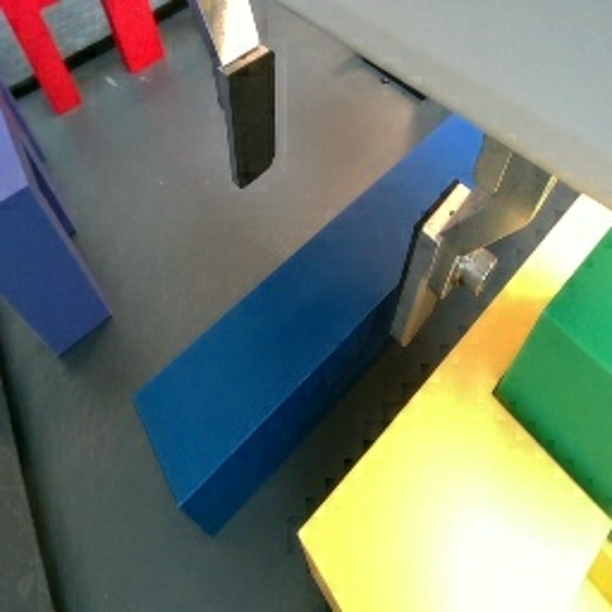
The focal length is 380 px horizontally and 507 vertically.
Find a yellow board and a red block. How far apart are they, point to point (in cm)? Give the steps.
Yellow board: pixel (455, 508), depth ≈ 9.2 cm
Red block: pixel (132, 22), depth ≈ 28.7 cm
Difference in the image plane ≈ 26.3 cm
Depth difference = 28.7 - 9.2 = 19.5 cm
Straight-line distance = √(difference in the image plane² + depth difference²) = √(26.3² + 19.5²) = 32.7 cm
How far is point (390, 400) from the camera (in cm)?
16.2
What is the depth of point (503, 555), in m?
0.09
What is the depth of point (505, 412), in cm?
10.1
